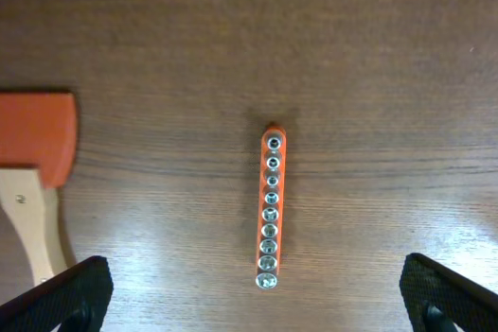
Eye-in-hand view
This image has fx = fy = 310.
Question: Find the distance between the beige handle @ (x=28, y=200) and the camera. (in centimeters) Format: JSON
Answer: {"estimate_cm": 23}

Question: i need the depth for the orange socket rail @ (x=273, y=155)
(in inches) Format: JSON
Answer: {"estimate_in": 8}

